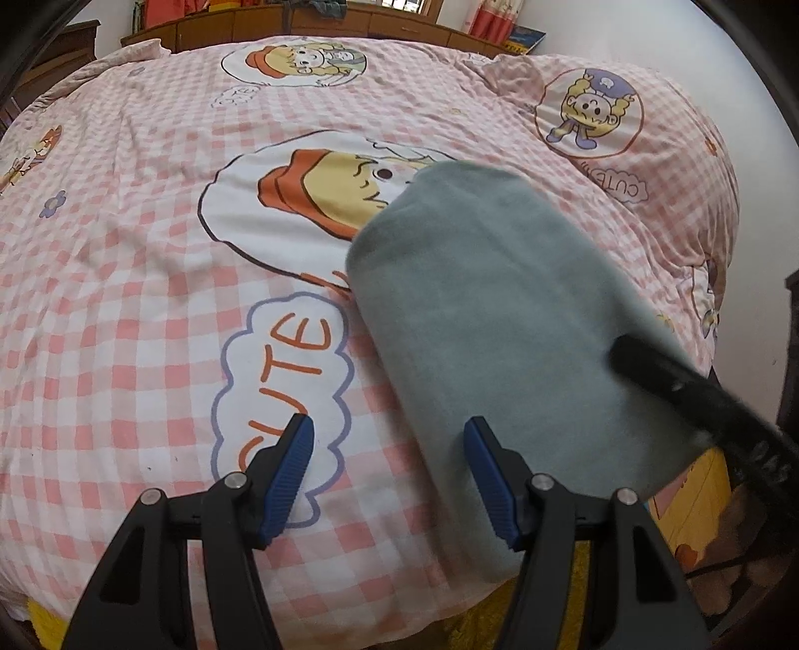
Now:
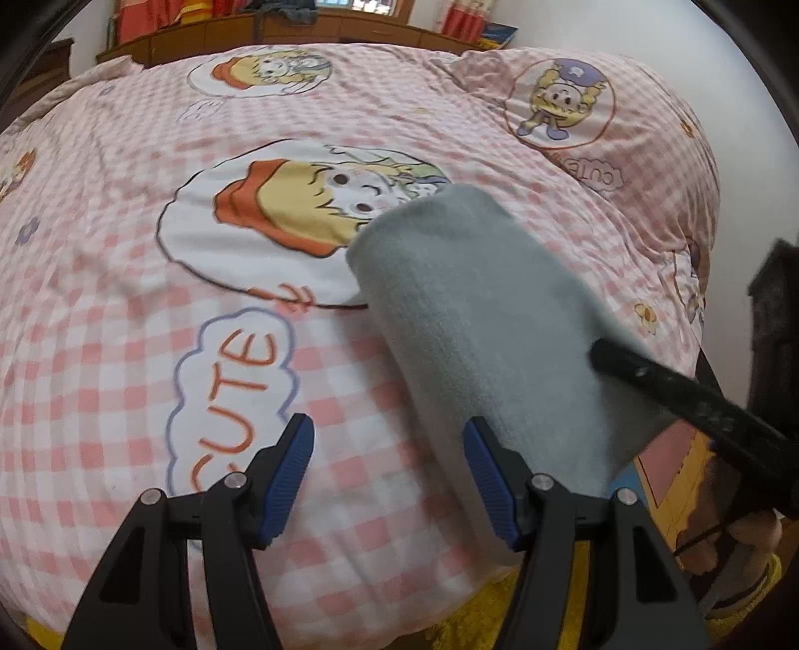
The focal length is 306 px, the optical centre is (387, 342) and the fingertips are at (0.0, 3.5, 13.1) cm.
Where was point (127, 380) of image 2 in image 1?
[168, 358]
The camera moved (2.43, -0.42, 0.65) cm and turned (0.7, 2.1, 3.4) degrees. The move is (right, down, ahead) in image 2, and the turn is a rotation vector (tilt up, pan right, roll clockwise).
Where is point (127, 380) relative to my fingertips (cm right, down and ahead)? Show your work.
In image 1: (168, 358)
Lens distortion: too large to triangulate
Depth by eye ≈ 13.6 cm
Right of the camera ≈ -15.9 cm
Down from the camera ≈ 2.3 cm
From the fingertips = (right, down, depth) − fingertips = (-15.9, 2.3, 13.6) − (0.0, 3.5, 13.1) = (-15.9, -1.2, 0.5) cm
Would closing now pinch that exact spot? no
